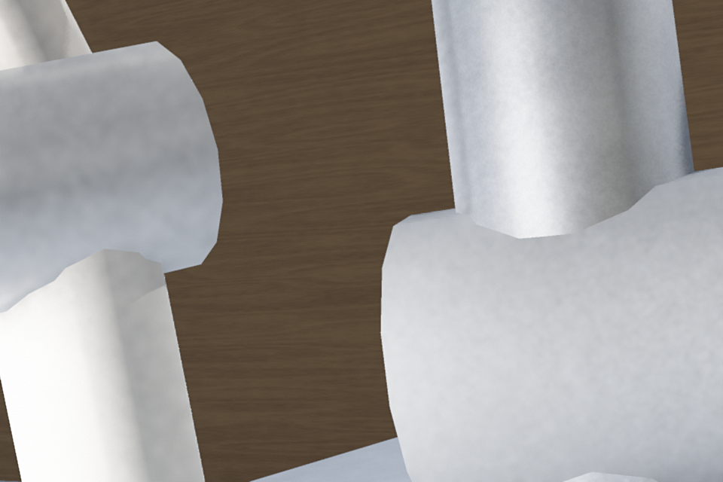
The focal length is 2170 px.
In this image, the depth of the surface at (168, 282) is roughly 5.34 m.
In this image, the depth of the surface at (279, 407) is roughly 5.16 m.
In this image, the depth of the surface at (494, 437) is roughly 0.65 m.
